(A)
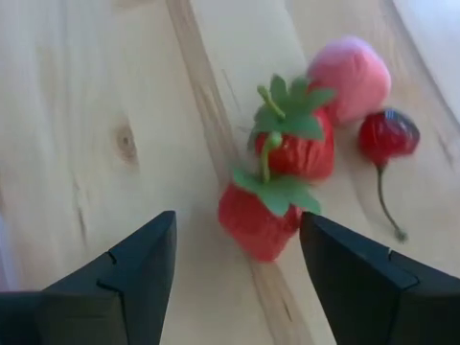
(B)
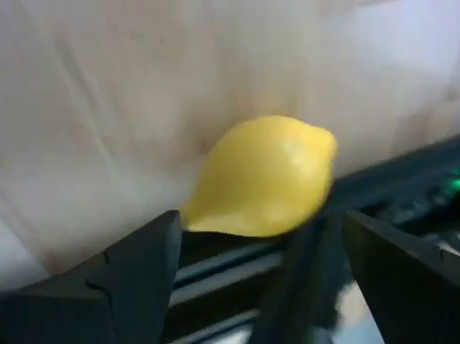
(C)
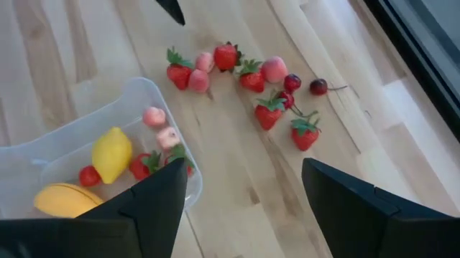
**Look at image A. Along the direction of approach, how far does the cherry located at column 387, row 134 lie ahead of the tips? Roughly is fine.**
2 centimeters

